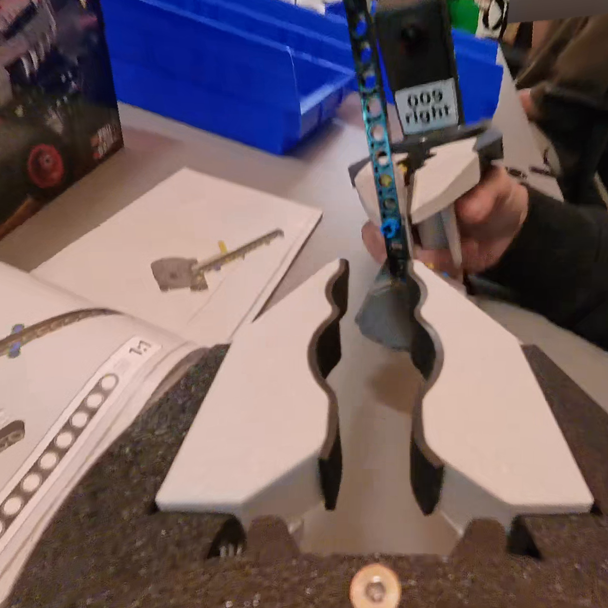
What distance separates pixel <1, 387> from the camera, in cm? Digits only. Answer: 18.2
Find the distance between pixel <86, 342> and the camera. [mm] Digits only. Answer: 192
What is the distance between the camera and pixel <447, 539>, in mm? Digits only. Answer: 181
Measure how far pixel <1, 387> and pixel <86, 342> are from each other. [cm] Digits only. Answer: 3.1
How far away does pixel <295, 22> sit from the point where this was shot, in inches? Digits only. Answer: 21.2
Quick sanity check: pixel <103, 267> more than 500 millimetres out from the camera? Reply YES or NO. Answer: NO
